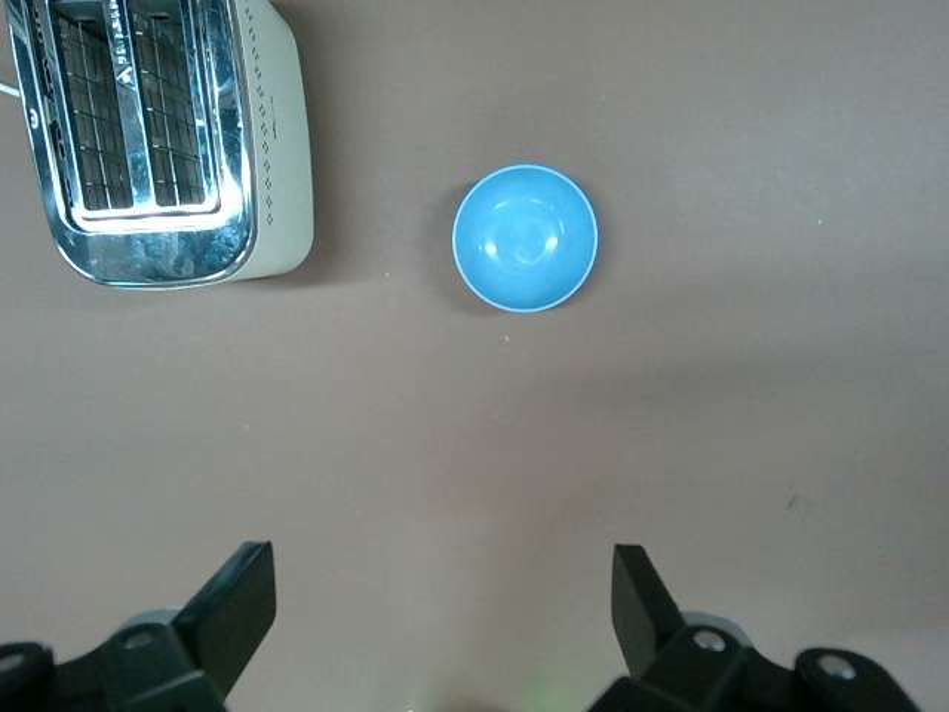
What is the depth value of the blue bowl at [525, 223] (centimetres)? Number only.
56

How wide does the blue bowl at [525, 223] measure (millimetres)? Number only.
137

